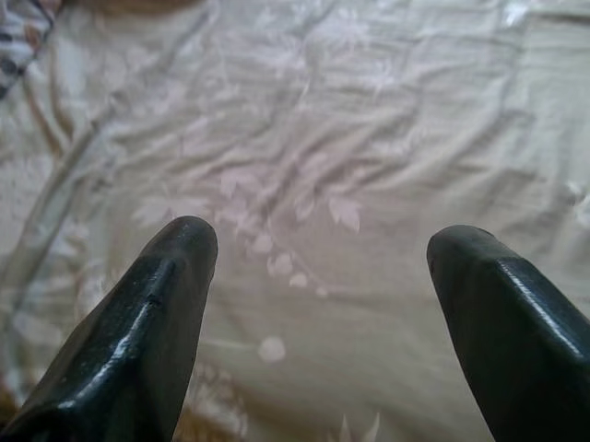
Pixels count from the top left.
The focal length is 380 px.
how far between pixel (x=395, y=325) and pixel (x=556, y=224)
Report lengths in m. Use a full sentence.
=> Between pixel (x=395, y=325) and pixel (x=556, y=224), the distance is 0.203 metres.
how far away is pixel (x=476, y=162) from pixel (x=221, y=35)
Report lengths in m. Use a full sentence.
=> The distance of pixel (x=221, y=35) from pixel (x=476, y=162) is about 0.371 metres.
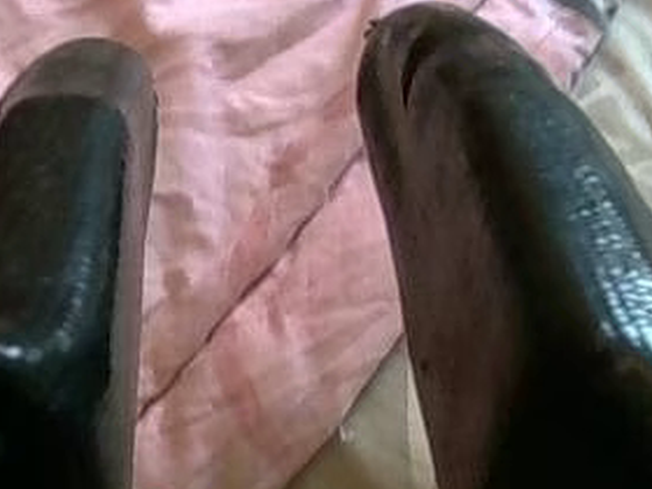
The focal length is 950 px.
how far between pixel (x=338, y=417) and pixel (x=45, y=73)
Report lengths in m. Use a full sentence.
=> Between pixel (x=338, y=417) and pixel (x=45, y=73), the distance is 0.212 metres.
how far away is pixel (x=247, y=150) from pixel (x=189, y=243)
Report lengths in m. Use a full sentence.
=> The distance of pixel (x=189, y=243) from pixel (x=247, y=150) is about 0.038 metres.
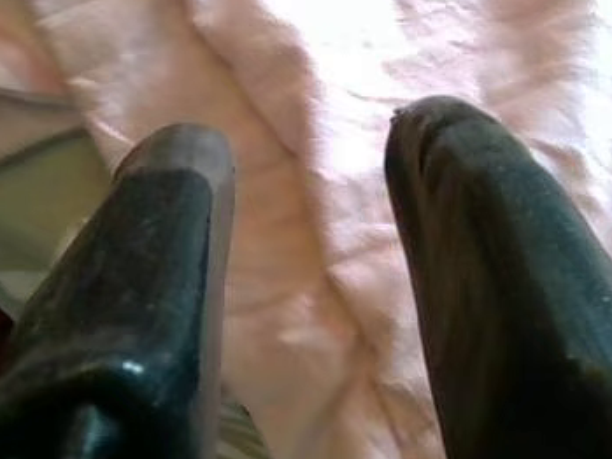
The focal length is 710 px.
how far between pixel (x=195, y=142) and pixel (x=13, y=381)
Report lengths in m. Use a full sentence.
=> Between pixel (x=195, y=142) and pixel (x=13, y=381), the distance is 0.036 metres.
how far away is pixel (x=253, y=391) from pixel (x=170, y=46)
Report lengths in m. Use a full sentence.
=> The distance of pixel (x=170, y=46) from pixel (x=253, y=391) is about 0.115 metres.
